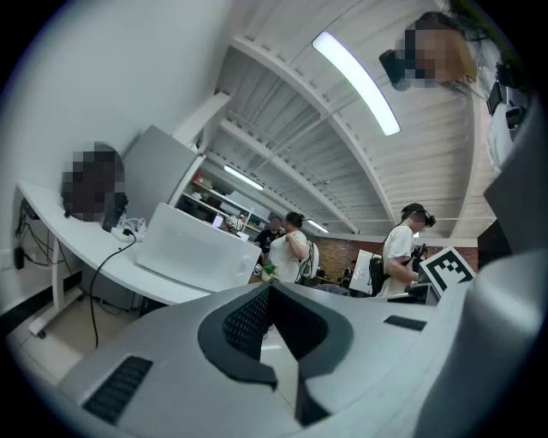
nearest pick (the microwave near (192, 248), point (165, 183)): microwave near (192, 248)
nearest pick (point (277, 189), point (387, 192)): point (387, 192)
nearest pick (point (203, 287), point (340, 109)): point (203, 287)
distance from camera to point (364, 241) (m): 4.19
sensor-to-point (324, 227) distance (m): 4.72
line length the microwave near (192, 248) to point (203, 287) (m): 0.17
